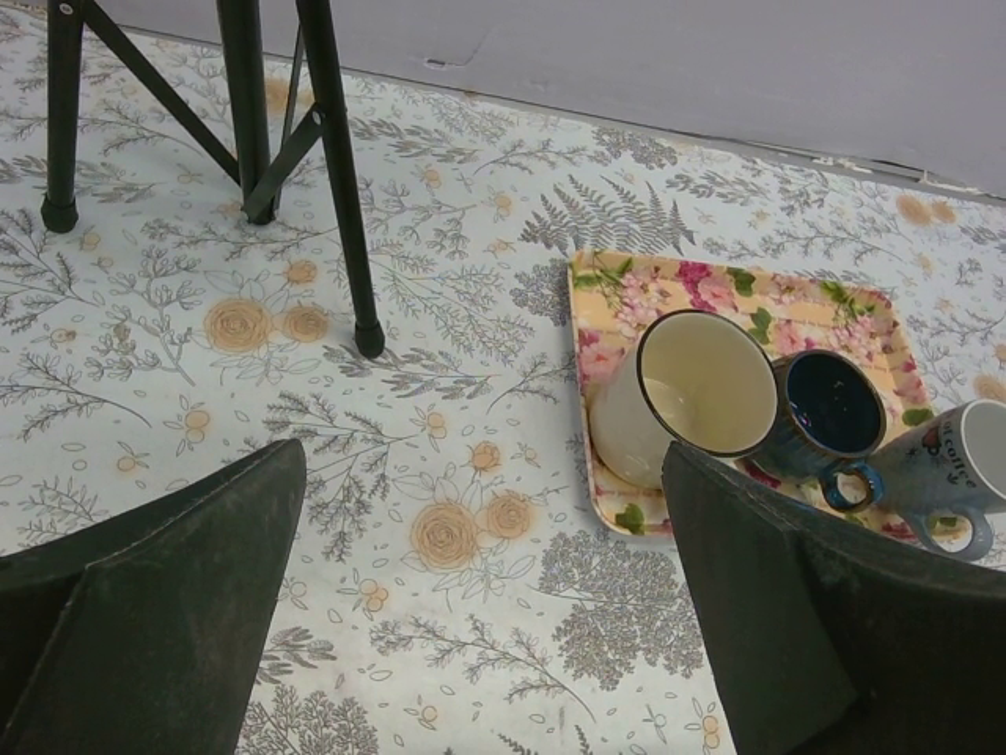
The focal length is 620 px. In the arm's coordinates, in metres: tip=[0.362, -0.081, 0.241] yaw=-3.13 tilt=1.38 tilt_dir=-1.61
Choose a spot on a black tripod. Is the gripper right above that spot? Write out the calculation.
Black tripod: pixel (65, 30)
Going straight down, the gripper lands at: (380, 601)
Error right in the picture ≈ -0.177 m
Error up in the picture ≈ 0.210 m
Picture right, in the arm's axes = (cos(yaw), sin(yaw)) = (cos(-3.13), sin(-3.13)) = (-1.000, -0.012)
Picture up, in the arm's axes = (-sin(yaw), cos(yaw)) = (0.012, -1.000)
Move = error right * picture right + error up * picture up = -0.177 * (-1.000, -0.012) + 0.210 * (0.012, -1.000) = (0.180, -0.208) m
Goal = tip + move = (0.362, -0.081) + (0.180, -0.208) = (0.542, -0.289) m
Length of the move = sqrt(0.180^2 + (-0.208)^2) = 0.275 m
Lined up (within 0.02 m)? 0.275 >= 0.02, so no
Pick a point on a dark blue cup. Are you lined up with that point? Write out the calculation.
Dark blue cup: pixel (829, 425)
Going straight down, the gripper lands at: (380, 601)
Error right in the picture ≈ 0.295 m
Error up in the picture ≈ 0.125 m
Picture right, in the arm's axes = (cos(yaw), sin(yaw)) = (cos(-3.13), sin(-3.13)) = (-1.000, -0.012)
Picture up, in the arm's axes = (-sin(yaw), cos(yaw)) = (0.012, -1.000)
Move = error right * picture right + error up * picture up = 0.295 * (-1.000, -0.012) + 0.125 * (0.012, -1.000) = (-0.293, -0.129) m
Goal = tip + move = (0.362, -0.081) + (-0.293, -0.129) = (0.069, -0.210) m
Length of the move = sqrt((-0.293)^2 + (-0.129)^2) = 0.320 m
Lined up (within 0.02 m)? 0.320 >= 0.02, so no
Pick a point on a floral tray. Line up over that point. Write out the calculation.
Floral tray: pixel (620, 291)
Going straight down, the gripper lands at: (380, 601)
Error right in the picture ≈ 0.158 m
Error up in the picture ≈ 0.229 m
Picture right, in the arm's axes = (cos(yaw), sin(yaw)) = (cos(-3.13), sin(-3.13)) = (-1.000, -0.012)
Picture up, in the arm's axes = (-sin(yaw), cos(yaw)) = (0.012, -1.000)
Move = error right * picture right + error up * picture up = 0.158 * (-1.000, -0.012) + 0.229 * (0.012, -1.000) = (-0.155, -0.231) m
Goal = tip + move = (0.362, -0.081) + (-0.155, -0.231) = (0.207, -0.312) m
Length of the move = sqrt((-0.155)^2 + (-0.231)^2) = 0.278 m
Already lined up (within 0.02 m)? 0.278 >= 0.02, so no
